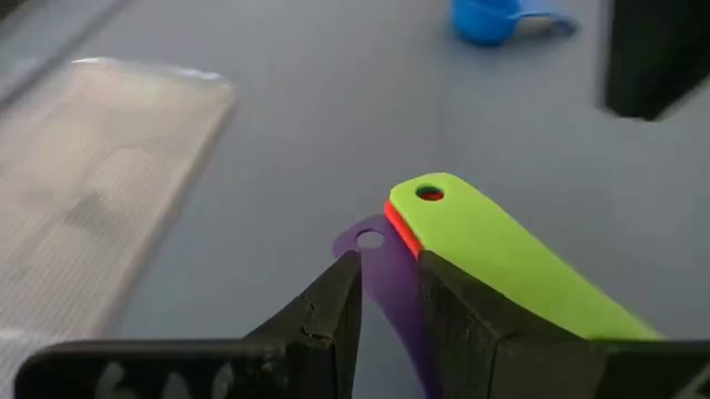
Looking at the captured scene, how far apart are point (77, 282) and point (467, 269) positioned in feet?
0.548

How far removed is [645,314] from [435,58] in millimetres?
215

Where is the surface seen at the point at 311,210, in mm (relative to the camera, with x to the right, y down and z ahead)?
(-25, 4, 192)

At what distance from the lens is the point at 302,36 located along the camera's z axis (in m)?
0.285

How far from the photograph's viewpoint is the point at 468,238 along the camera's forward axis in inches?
4.65

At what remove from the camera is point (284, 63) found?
0.859 ft

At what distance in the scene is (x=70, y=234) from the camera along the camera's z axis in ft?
0.561

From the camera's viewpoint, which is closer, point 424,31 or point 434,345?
point 434,345

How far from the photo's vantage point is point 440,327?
0.276 ft

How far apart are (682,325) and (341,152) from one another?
7.69 inches

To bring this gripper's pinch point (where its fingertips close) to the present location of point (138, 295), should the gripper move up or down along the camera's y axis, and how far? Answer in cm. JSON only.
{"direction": "down", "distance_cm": 2.2}

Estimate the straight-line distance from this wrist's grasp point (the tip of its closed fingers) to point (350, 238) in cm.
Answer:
7.3

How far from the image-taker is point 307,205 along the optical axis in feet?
0.636

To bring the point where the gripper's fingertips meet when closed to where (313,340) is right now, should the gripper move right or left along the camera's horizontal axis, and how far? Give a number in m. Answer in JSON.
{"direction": "left", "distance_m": 0.017}

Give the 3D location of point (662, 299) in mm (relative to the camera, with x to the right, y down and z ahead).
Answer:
(154, 49, 179)

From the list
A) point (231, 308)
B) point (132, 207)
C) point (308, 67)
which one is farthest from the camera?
point (308, 67)

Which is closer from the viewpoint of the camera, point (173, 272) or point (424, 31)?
point (173, 272)

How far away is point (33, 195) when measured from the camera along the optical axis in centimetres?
18.1

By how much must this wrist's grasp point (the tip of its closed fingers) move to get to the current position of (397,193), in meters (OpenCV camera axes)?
(0.005, -0.023, 0.026)

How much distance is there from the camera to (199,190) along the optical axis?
0.193 m

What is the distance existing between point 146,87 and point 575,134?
0.948ft

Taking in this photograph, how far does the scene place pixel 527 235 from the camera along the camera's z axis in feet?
0.390

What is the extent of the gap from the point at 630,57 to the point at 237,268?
0.170 meters

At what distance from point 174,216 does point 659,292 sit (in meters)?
0.250

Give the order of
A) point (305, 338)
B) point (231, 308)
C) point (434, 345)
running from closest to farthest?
point (305, 338) → point (434, 345) → point (231, 308)

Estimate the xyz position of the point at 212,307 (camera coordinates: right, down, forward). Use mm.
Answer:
(-65, 46, 159)

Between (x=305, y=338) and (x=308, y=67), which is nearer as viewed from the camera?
(x=305, y=338)
